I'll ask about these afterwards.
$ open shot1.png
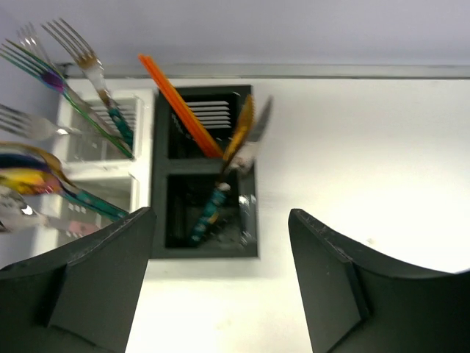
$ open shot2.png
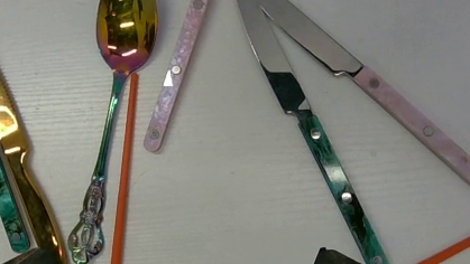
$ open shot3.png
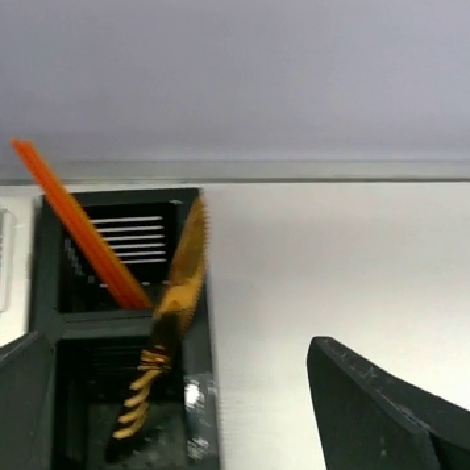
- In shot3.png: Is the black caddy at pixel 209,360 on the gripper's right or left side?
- right
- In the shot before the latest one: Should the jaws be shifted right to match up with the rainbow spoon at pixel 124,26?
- no
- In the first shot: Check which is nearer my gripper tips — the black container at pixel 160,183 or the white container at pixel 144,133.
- the black container
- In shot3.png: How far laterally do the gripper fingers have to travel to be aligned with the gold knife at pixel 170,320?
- 1.0 centimetres left
